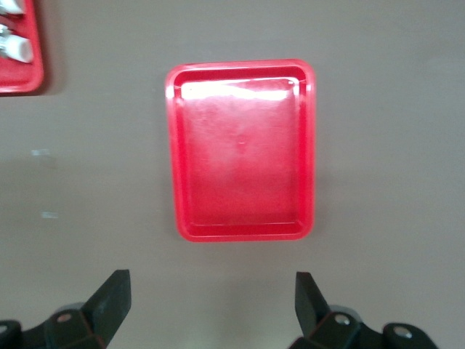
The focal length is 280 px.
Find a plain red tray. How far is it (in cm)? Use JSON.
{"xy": [241, 116], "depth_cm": 53.6}
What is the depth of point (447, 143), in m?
0.53
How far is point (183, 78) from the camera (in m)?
0.52
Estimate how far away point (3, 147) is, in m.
0.56
